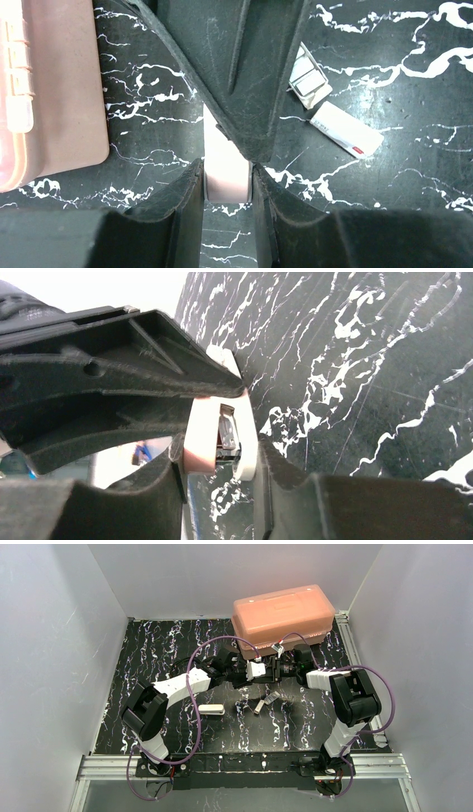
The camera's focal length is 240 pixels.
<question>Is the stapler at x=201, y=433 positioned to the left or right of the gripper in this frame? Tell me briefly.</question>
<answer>Left, I think.</answer>
